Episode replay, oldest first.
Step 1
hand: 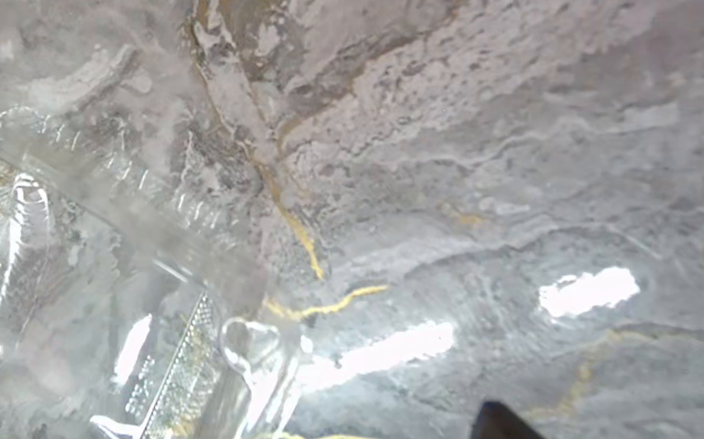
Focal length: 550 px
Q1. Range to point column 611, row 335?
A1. roughly 17.4 centimeters

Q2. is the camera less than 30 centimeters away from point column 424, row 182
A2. yes

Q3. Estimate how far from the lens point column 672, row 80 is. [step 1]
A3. roughly 15.1 centimeters

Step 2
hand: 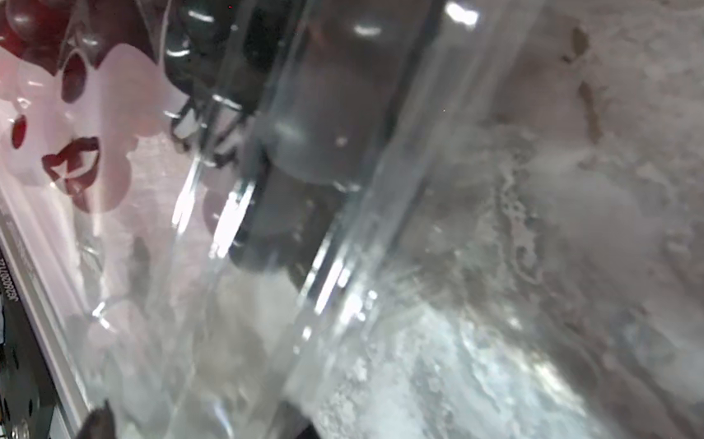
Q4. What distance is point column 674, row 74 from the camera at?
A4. roughly 10.7 centimeters

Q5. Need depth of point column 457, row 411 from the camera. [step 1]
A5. roughly 18.6 centimeters

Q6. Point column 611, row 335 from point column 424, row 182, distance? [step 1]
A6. roughly 5.8 centimeters

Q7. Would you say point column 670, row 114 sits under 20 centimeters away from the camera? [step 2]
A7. yes

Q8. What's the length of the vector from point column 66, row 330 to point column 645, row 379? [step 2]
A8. roughly 26.4 centimeters

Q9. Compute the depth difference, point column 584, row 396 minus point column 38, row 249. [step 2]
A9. roughly -18.9 centimeters

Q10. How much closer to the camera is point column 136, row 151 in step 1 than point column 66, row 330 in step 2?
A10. 12.2 centimeters

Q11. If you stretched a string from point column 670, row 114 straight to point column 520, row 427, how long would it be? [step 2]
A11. roughly 6.2 centimeters

